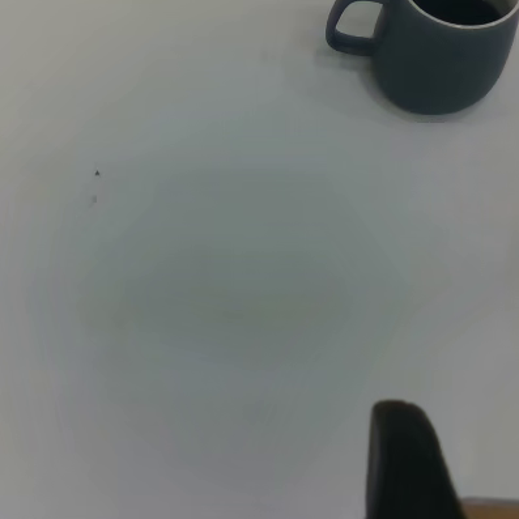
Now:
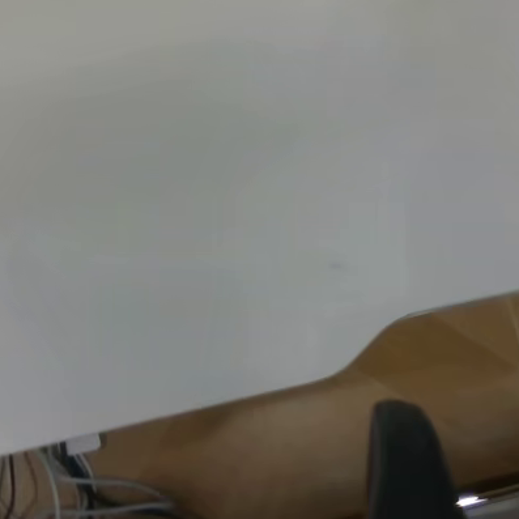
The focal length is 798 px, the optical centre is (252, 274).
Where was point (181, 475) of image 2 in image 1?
out of view
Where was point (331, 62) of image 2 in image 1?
[438, 250]
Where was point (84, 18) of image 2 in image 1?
[233, 169]
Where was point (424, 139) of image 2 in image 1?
[512, 336]
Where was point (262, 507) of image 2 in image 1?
out of view
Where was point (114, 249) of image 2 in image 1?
[207, 363]
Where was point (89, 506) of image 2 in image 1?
out of view
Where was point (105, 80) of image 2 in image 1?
[237, 221]
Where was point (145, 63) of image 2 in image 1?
[275, 215]
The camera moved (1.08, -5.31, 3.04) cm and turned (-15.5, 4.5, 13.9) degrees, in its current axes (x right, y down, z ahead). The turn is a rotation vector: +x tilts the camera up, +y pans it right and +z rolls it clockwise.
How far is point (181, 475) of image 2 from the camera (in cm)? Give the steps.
Same point in image 1: out of view, so can't triangulate
Depth ≈ 121.4 cm
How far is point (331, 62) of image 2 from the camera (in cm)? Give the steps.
Same point in image 1: (438, 250)
Lens distortion: small
With the camera's turn undone = (438, 250) rotated by (15.5, -4.5, -13.9) degrees = (343, -8)
Parallax in y = -8 - 62 = -70 px
Pixels from centre = -8 - 274 = -282 px
Depth = (focal length × move down - pixels from centre × move ahead) / parallax = (798 × (-5.31) - (-282) × 3.04) / (-70) = (-4237.38 - (-857.28)) / (-70) = -3380.1 / (-70) = 48.3 cm
